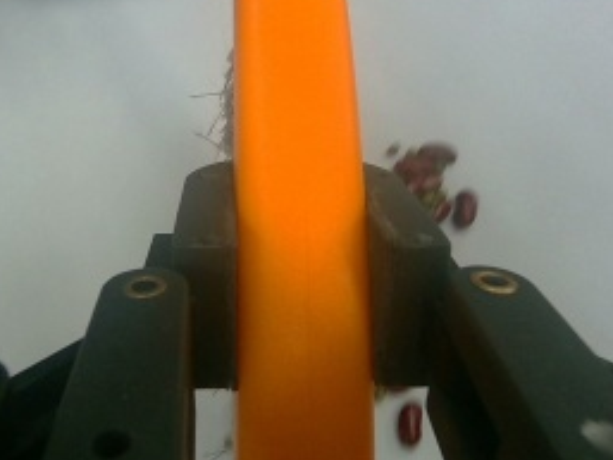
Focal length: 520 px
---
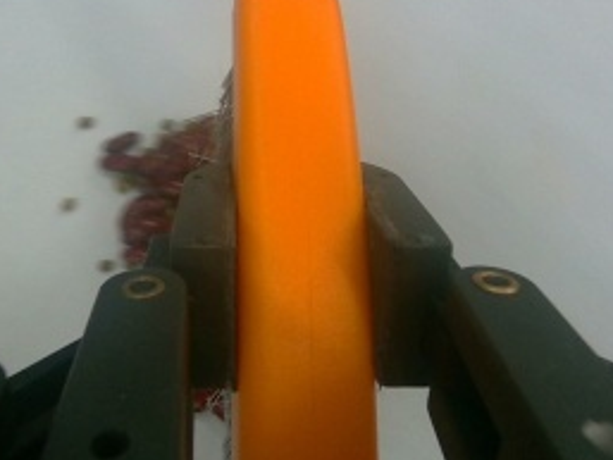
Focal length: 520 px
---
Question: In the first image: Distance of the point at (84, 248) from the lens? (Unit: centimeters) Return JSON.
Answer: {"result_cm": 21.3}

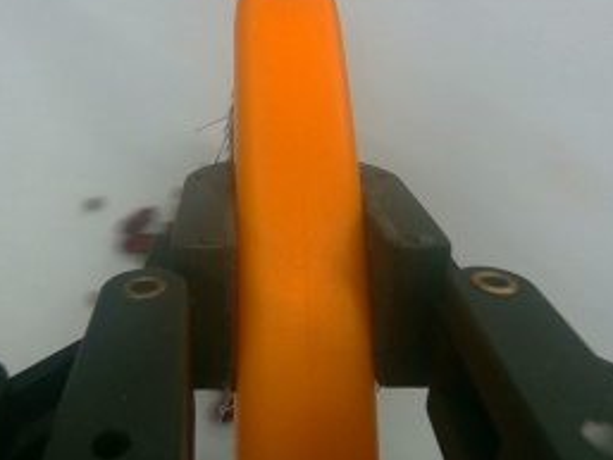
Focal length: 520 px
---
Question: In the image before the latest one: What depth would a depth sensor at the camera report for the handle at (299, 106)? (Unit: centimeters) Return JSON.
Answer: {"result_cm": 7.9}

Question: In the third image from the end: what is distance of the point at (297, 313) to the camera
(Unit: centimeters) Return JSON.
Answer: {"result_cm": 7.7}

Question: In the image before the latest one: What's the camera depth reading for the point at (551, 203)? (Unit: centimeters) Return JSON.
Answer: {"result_cm": 21.6}

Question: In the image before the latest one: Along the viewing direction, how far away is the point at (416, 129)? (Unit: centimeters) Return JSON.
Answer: {"result_cm": 22.1}

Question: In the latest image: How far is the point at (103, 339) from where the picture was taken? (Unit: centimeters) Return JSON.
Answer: {"result_cm": 5.9}

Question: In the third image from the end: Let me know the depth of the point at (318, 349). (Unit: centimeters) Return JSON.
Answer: {"result_cm": 7.9}

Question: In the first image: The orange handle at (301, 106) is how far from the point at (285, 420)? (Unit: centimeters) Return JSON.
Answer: {"result_cm": 4.8}

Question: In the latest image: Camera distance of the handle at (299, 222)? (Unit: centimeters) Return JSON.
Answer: {"result_cm": 7.2}

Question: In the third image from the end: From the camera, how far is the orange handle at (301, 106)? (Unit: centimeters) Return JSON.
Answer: {"result_cm": 7.9}

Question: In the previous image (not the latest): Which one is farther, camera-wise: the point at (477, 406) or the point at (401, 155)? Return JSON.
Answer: {"result": "point at (401, 155)"}

